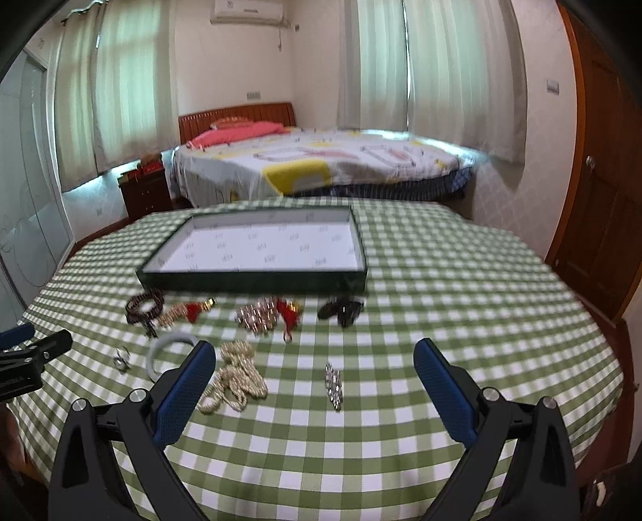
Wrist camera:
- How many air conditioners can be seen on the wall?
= There is one air conditioner.
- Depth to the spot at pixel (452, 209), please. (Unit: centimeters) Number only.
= 156.9
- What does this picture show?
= Jewellery and hair accessories are spread out beside a shallow tray on a checked tablecloth, with gripper jaws in front and a bedroom behind.
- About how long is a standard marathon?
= About 42 kilometres
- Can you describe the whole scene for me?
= A table with a green and white checked cloth holds a dark-edged tray with a pale inside, along with assorted jewellery and hair accessories. Black gripper jaws with blue pads reach in from the bottom and left. Behind the table is a bedroom with a bed, pale curtains, a small wooden bedside cabinet and a brown door.
